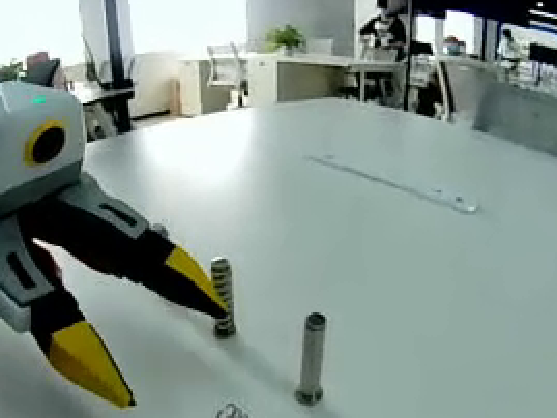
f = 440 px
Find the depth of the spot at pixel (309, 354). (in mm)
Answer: 234 mm
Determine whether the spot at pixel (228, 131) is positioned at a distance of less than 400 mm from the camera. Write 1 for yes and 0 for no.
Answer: 0
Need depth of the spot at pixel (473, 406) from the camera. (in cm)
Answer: 24.2 cm
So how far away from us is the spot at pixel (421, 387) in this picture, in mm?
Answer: 257 mm
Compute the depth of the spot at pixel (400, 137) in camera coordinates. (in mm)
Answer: 911 mm
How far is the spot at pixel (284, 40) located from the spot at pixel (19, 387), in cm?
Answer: 473.6 cm
